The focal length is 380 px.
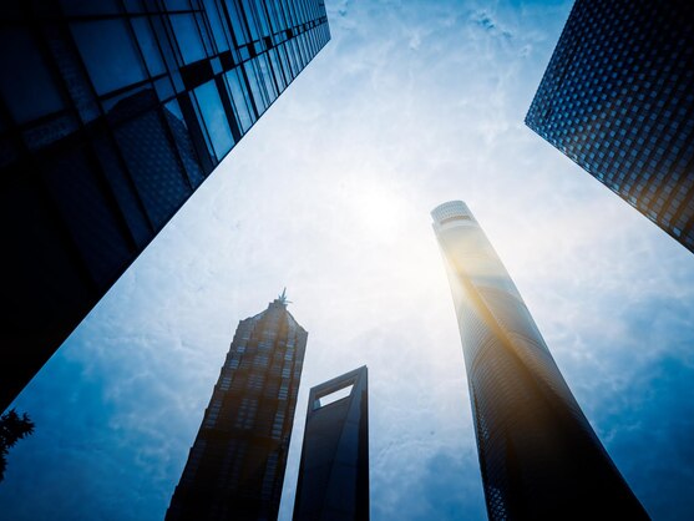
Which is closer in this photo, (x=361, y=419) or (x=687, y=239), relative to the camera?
(x=361, y=419)

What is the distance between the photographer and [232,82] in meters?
13.8

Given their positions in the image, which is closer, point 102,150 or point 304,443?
point 102,150

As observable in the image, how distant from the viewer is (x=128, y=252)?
28.2 ft

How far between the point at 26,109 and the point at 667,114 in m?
103

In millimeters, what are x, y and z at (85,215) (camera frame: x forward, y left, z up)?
(7109, 4911, 853)

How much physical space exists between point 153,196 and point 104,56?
3152 mm

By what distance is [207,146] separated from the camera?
40.4ft

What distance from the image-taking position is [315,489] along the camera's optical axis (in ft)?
83.2

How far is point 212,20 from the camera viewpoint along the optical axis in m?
12.1

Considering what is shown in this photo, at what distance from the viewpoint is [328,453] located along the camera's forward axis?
2715 cm

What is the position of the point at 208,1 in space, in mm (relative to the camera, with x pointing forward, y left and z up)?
(11888, 4348, 8123)

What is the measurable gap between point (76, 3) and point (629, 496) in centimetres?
8090

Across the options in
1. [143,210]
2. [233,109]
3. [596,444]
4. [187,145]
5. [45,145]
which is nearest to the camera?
[45,145]

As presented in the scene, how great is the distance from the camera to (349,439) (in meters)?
28.1

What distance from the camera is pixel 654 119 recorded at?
258ft

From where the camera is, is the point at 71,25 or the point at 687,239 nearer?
the point at 71,25

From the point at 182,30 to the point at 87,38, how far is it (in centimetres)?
409

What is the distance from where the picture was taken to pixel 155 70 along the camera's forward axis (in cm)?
926

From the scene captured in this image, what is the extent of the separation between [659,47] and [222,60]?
328 feet

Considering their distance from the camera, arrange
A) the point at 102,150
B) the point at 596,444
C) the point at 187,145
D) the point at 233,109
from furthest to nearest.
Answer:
the point at 596,444, the point at 233,109, the point at 187,145, the point at 102,150

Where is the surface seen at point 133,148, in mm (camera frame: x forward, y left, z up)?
(8554, 4815, 2519)

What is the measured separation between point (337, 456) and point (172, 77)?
81.0ft
